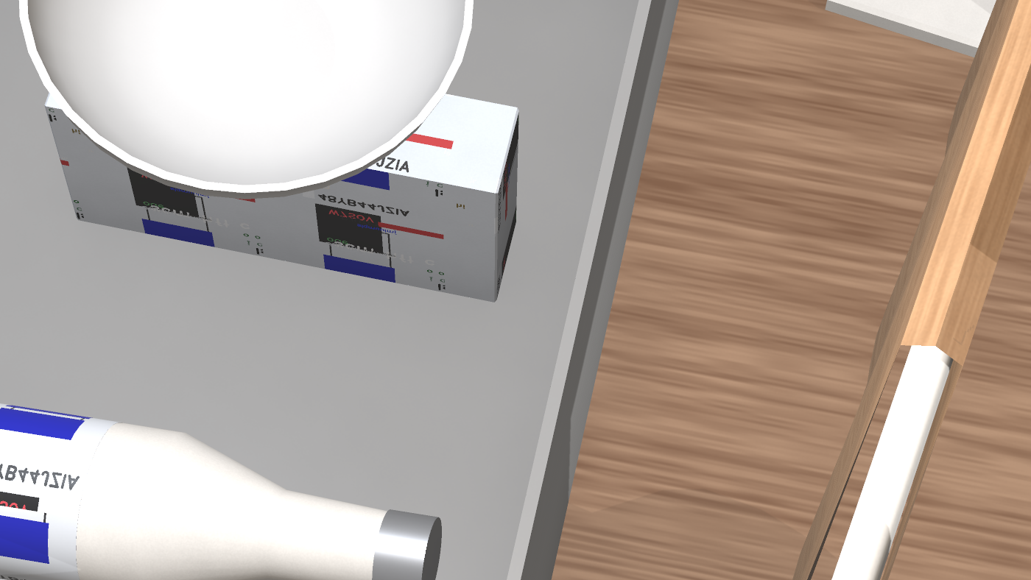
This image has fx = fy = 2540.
lens-to-point (x=448, y=375) distance: 994 mm.
point (x=544, y=37) z distance from camera: 1057 mm.
point (x=974, y=452) depth estimate: 984 mm.
depth offset point (x=858, y=36) relative to point (x=151, y=139): 141 mm.
point (x=978, y=82) compared to point (x=287, y=21), nearer: Point (x=978, y=82).
Euclidean point (x=151, y=139)–point (x=978, y=82): 362 mm.
